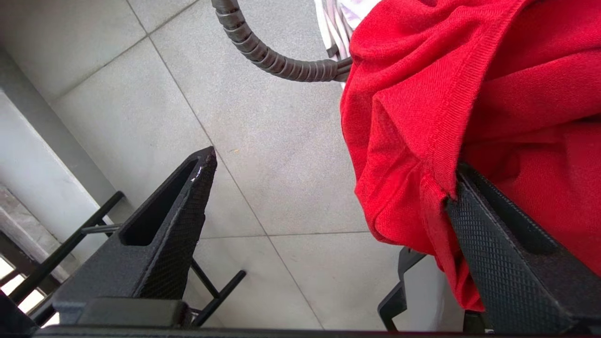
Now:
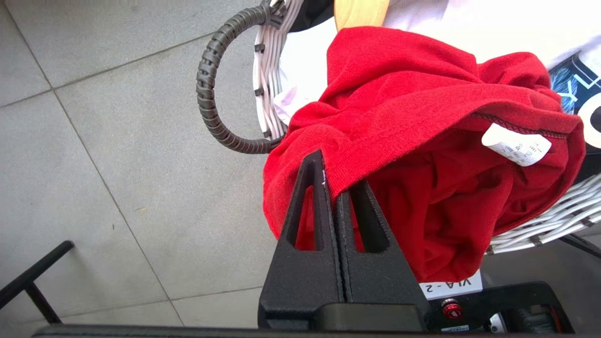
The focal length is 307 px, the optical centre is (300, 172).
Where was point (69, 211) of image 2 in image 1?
[178, 151]
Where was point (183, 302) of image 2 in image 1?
[279, 238]
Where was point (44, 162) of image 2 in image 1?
[153, 107]
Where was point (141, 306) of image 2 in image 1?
[244, 238]
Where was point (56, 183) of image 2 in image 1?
[164, 126]
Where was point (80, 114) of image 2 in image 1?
[172, 58]
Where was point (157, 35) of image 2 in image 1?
out of view
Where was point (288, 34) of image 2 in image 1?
out of view
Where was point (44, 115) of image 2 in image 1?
[145, 62]
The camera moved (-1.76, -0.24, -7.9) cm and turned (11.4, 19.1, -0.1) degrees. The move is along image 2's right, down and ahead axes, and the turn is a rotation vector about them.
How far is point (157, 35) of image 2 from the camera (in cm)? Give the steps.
In image 1: out of view, so can't triangulate
Estimated depth ~ 59.2 cm
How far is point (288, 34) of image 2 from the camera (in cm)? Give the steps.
In image 1: out of view, so can't triangulate
Estimated depth ~ 28.4 cm
